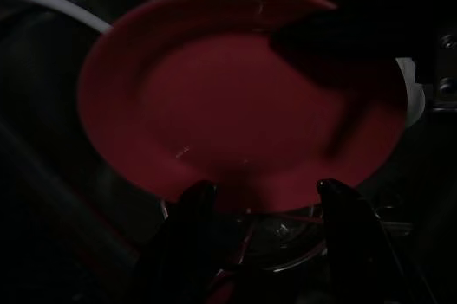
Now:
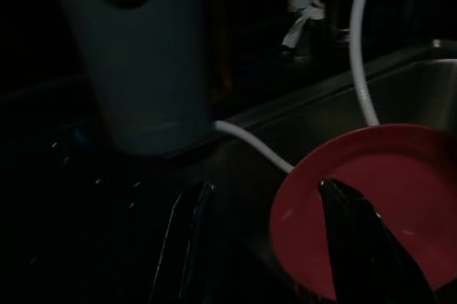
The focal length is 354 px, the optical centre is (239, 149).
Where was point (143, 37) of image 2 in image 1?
out of view
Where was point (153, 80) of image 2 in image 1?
out of view
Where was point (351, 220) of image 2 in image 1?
on the gripper
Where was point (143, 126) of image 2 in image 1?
out of view
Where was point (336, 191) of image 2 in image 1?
on the gripper
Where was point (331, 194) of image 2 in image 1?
on the gripper
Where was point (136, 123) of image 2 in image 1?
out of view
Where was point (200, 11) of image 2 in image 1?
out of view
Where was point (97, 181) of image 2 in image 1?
out of view
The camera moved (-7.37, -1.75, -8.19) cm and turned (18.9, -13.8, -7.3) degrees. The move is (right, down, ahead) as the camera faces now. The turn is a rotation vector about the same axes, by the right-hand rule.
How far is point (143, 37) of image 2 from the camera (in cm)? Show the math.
In image 1: out of view, so can't triangulate
Depth by eye: about 28.6 cm
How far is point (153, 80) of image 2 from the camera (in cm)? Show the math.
In image 1: out of view, so can't triangulate
Depth by eye: about 30.8 cm
